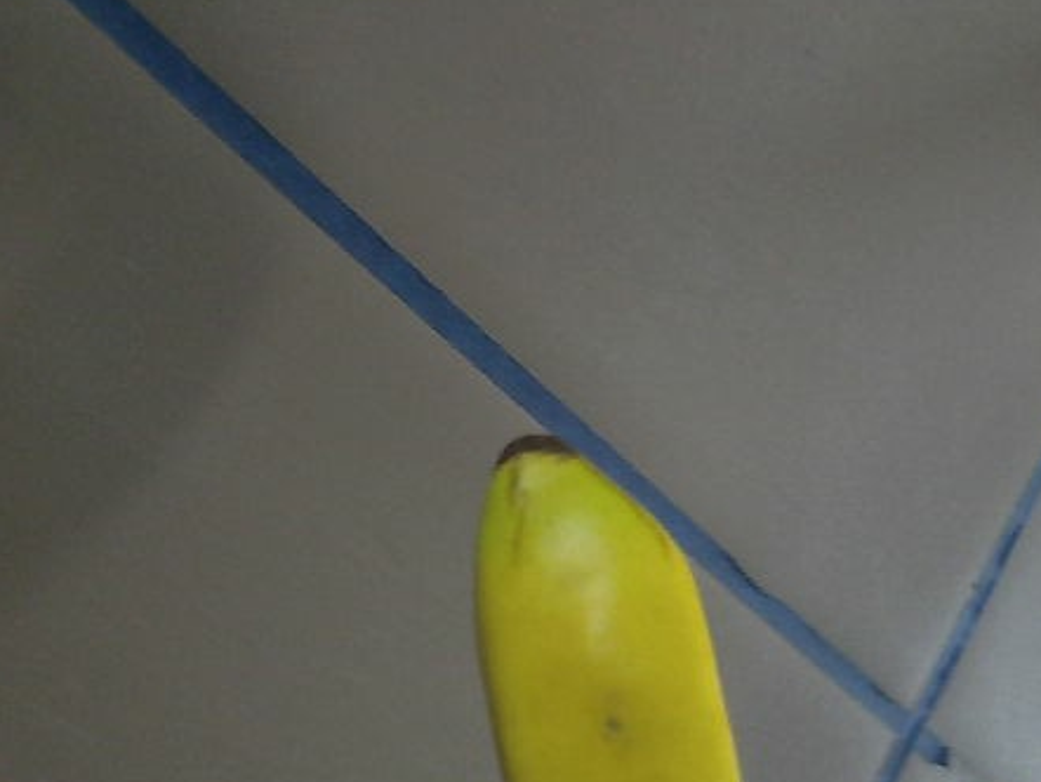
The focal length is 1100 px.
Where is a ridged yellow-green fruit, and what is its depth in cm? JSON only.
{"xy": [608, 707], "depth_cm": 14.5}
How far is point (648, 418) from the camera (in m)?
0.350
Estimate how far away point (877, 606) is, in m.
0.404
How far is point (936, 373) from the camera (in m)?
0.412
